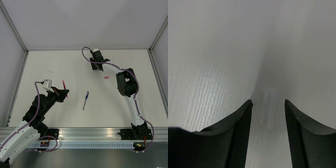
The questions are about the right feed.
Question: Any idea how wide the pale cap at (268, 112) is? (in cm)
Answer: 1.5cm

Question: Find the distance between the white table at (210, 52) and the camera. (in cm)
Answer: 14.6cm

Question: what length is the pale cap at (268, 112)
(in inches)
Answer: 1.7in

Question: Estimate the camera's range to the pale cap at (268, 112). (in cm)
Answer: 15.7cm

